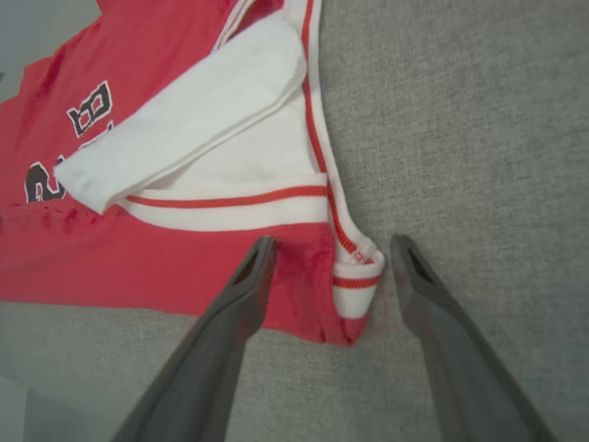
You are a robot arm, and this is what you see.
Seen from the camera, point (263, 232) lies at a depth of 12 cm.
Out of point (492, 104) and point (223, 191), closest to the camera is point (492, 104).
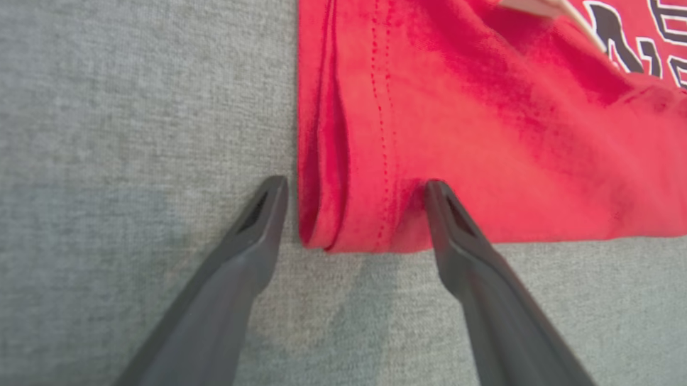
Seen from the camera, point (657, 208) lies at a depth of 16 cm.
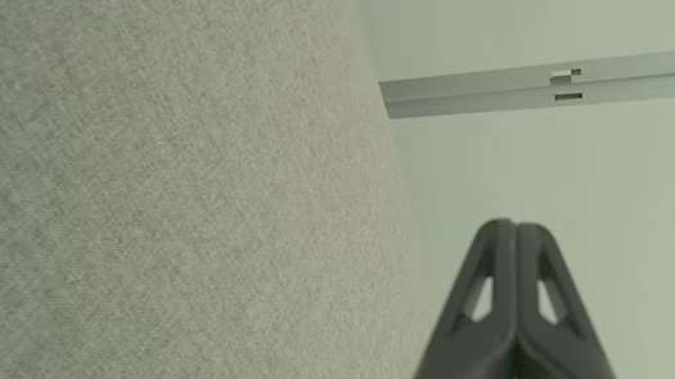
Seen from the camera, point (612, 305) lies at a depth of 91 cm.
